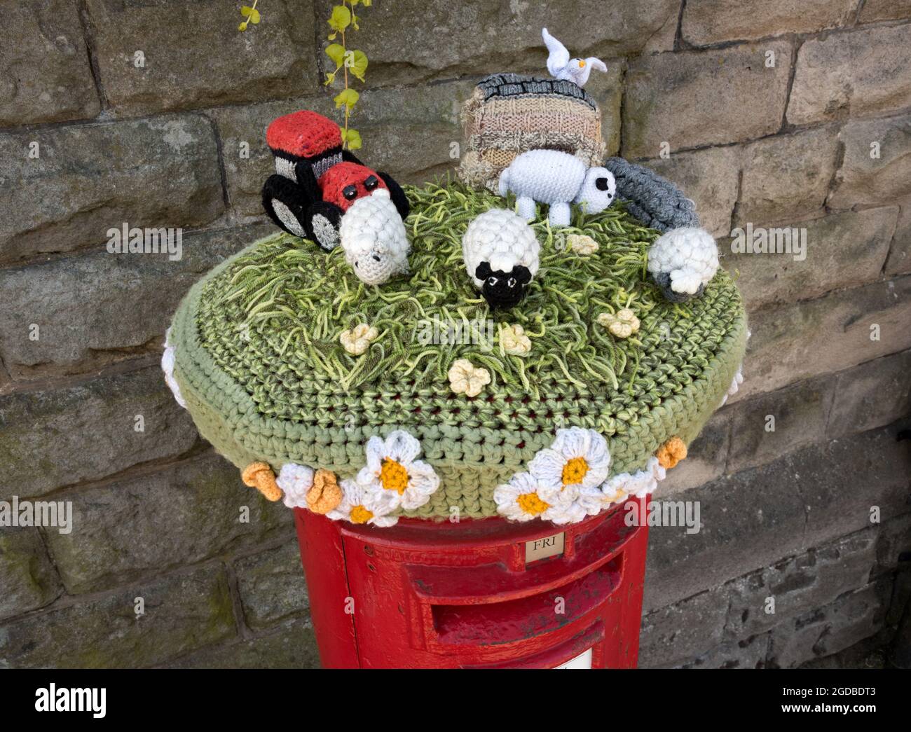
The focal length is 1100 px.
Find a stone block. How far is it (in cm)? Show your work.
Position in the image: (160, 525)
Endpoints: (51, 550), (279, 503)
Span in pixels = sqrt((279 - 51)^2 + (550 - 503)^2) = 233 px
Real span: about 37.7 cm
Distance from the camera = focal length * real span / span in pixels = 1100 * 37.7 / 233 = 178.0 cm
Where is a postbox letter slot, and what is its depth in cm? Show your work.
Position in the image: (525, 612)
Endpoints: (436, 635), (619, 583)
Span in pixels = sqrt((619 - 436)^2 + (635 - 583)^2) = 190 px
Real span: about 21.7 cm
Distance from the camera = focal length * real span / span in pixels = 1100 * 21.7 / 190 = 125.6 cm
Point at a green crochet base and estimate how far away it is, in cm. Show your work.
Position in the image: (403, 380)
Endpoints: (179, 357), (744, 348)
Span in pixels = sqrt((744 - 179)^2 + (357 - 348)^2) = 565 px
Real span: about 58.4 cm
Distance from the camera = focal length * real span / span in pixels = 1100 * 58.4 / 565 = 113.7 cm
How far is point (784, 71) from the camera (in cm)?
191.9
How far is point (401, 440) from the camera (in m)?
1.056
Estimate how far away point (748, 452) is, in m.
2.303
